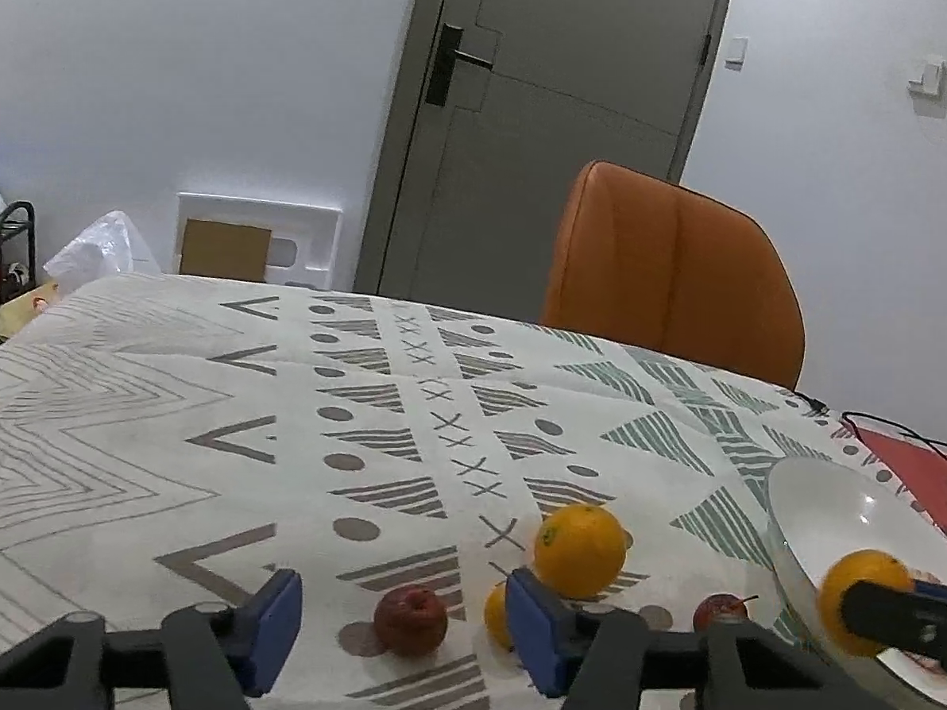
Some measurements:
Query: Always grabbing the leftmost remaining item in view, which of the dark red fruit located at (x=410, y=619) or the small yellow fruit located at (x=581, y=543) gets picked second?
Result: the small yellow fruit
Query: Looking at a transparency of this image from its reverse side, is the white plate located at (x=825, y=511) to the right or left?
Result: left
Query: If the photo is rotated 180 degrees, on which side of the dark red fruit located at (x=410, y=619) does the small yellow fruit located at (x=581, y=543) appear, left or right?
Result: left
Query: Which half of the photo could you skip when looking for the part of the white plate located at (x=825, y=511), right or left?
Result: left
